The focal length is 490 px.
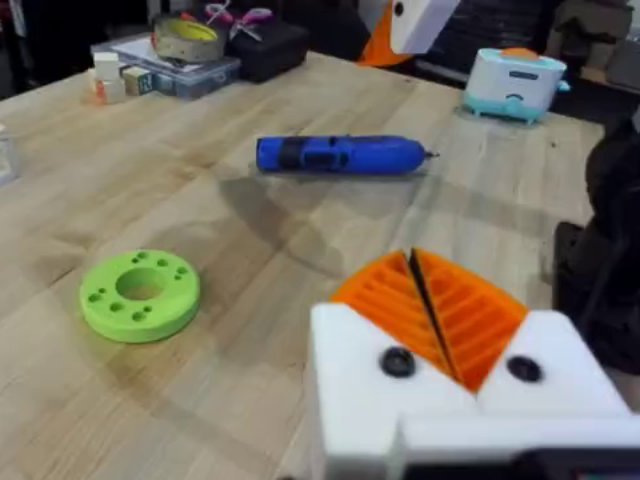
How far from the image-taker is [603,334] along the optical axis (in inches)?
16.03

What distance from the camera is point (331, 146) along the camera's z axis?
560 mm

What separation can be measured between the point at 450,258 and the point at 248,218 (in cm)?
20.3

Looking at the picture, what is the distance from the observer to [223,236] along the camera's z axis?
0.458m

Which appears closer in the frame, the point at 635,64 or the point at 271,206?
the point at 271,206

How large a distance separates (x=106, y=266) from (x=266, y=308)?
0.131 metres

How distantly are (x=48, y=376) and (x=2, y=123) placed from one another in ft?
1.334

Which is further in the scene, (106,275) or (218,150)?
(218,150)

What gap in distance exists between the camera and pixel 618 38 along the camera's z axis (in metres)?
1.690

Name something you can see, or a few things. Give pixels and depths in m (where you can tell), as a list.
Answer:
- screwdriver [339,155]: 0.558 m
- ring [139,294]

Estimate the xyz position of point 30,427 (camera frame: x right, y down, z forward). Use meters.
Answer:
(-0.175, 0.113, 0.282)

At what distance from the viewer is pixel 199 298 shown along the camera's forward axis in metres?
0.376

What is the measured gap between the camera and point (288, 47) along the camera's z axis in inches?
32.27

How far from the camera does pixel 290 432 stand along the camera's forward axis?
307 mm

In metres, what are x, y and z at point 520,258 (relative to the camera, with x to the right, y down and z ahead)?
(0.201, 0.018, 0.501)

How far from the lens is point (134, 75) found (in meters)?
0.672

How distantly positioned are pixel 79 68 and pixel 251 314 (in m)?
2.523

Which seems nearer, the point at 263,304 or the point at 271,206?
the point at 263,304
